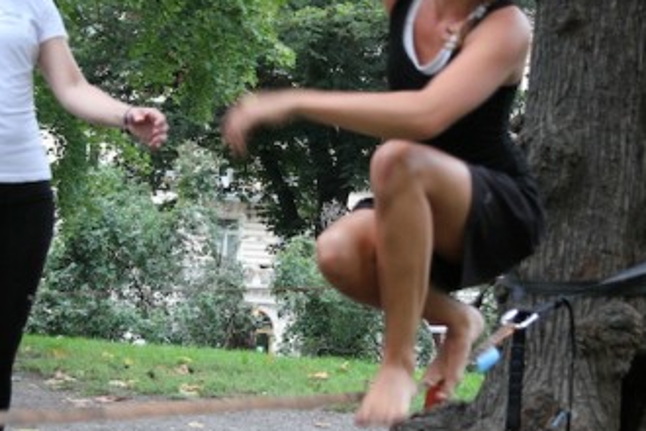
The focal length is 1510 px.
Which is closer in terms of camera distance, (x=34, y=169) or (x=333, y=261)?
(x=333, y=261)

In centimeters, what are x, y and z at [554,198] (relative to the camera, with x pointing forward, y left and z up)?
(663, -102, 7)

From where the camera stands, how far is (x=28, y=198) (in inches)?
208

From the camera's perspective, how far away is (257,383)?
1264 cm

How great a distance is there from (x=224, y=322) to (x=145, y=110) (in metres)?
17.7

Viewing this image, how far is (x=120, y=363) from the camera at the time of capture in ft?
43.3

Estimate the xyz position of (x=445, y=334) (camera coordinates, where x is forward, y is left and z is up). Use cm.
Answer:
(504, -41, -39)

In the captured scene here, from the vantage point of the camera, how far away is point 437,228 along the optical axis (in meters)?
4.22

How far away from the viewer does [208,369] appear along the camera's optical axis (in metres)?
13.5

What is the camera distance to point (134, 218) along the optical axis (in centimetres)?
2245

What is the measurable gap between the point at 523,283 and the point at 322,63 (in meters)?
32.9

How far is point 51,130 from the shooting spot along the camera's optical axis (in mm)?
24875

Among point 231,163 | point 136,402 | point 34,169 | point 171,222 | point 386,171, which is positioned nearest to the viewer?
point 386,171

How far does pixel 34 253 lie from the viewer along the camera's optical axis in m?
5.37

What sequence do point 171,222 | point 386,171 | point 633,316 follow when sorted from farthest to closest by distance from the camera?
point 171,222 → point 633,316 → point 386,171

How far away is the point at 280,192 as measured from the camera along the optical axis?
42198 mm

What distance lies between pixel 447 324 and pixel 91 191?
2053cm

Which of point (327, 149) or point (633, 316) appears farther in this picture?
point (327, 149)

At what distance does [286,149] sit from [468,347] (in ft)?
119

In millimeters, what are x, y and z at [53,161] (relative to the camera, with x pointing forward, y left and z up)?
(26578, 4768, 953)

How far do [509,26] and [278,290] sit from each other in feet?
58.0

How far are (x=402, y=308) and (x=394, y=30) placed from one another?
788 mm

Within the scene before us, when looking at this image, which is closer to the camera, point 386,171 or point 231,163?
point 386,171
